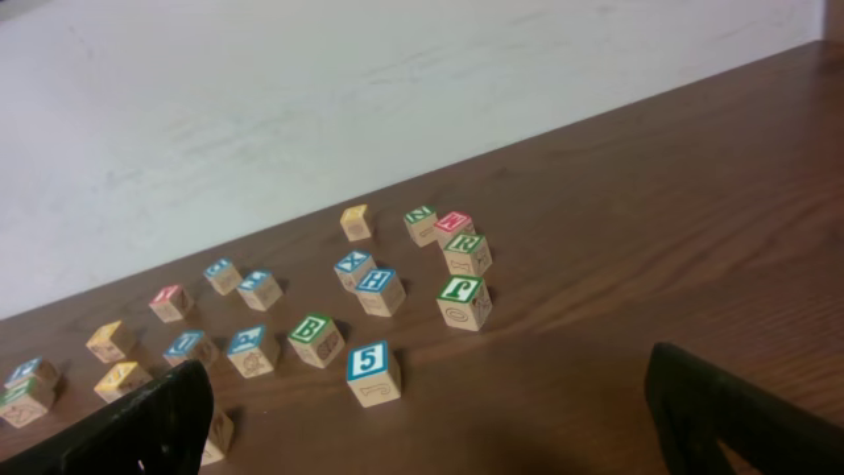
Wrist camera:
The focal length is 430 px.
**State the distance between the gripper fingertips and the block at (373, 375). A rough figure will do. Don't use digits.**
Eight inches.

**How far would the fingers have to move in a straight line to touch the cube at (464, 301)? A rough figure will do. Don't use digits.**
Nine inches.

